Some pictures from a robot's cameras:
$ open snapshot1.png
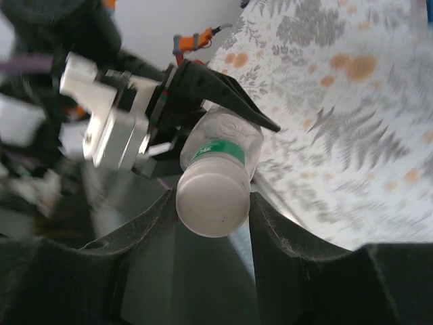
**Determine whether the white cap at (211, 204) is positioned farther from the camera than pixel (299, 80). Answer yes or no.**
no

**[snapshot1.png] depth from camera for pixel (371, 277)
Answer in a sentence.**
Pixel (371, 277) sits about 3.9 cm away.

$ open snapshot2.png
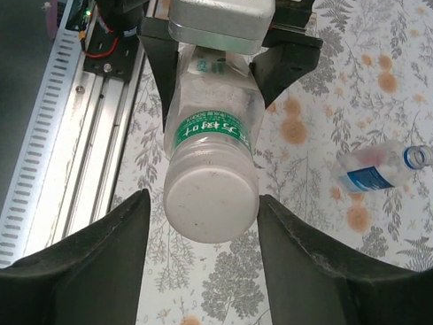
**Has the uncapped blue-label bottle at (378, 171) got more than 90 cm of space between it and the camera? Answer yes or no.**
no

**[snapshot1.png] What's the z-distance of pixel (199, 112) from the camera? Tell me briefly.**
Around 27.1 cm.

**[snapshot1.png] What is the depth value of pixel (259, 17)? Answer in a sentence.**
Pixel (259, 17) sits about 62.5 cm away.

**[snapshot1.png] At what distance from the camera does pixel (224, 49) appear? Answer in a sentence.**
It's about 68.7 cm away.

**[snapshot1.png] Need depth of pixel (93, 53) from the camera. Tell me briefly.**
21.9 cm.

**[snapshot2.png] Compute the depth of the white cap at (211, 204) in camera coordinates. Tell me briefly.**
Approximately 13.9 cm.

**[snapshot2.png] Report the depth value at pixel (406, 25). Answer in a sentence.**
The depth is 68.2 cm.

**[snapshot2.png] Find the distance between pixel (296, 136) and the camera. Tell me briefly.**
Close to 56.8 cm.

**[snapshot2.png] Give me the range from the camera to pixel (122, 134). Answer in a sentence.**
Pixel (122, 134) sits about 50.0 cm away.

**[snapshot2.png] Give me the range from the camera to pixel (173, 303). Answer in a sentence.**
It's 46.7 cm away.

